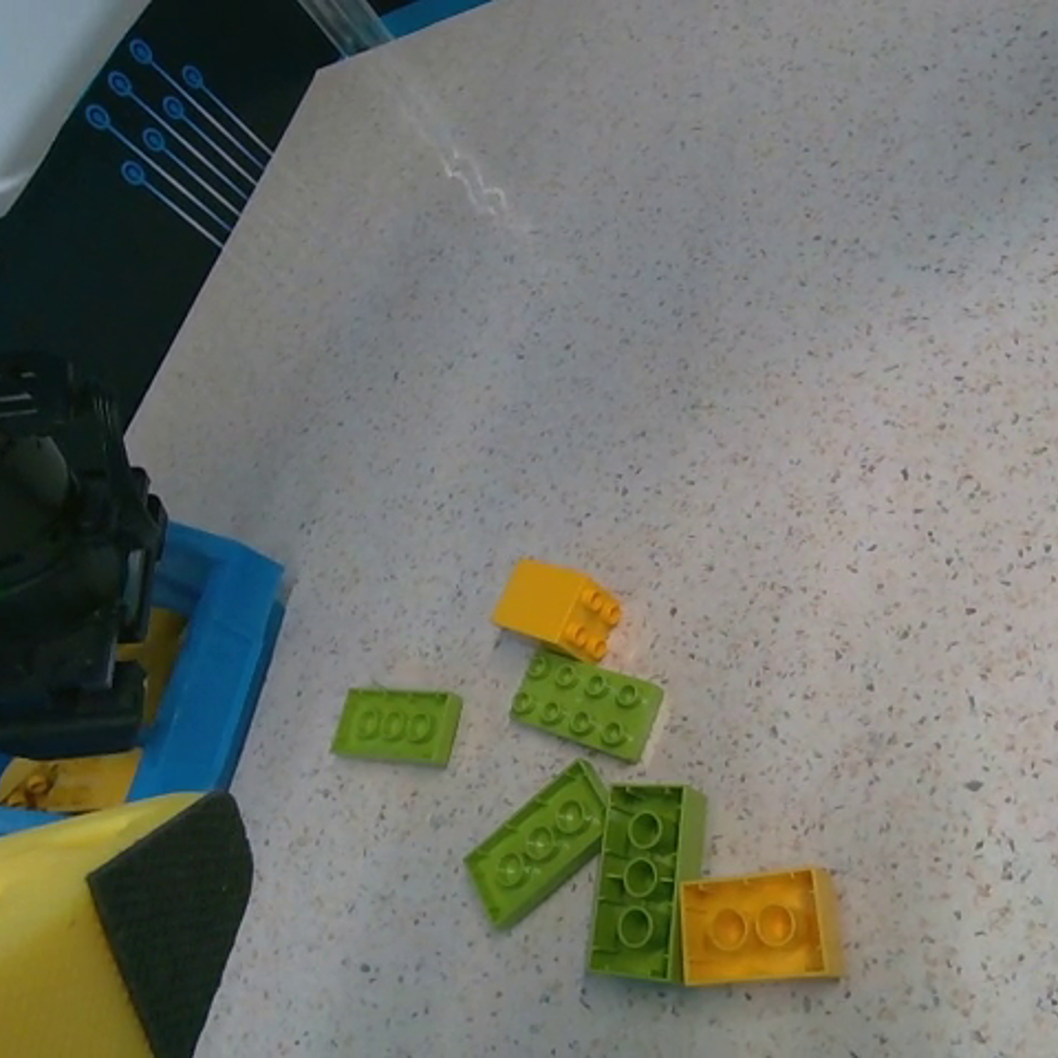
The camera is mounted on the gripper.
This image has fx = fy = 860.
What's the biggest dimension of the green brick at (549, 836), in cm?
6.5 cm.

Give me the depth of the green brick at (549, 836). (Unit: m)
0.335 m.

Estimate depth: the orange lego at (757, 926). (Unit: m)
0.271 m.

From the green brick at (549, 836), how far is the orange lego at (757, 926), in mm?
97 mm.

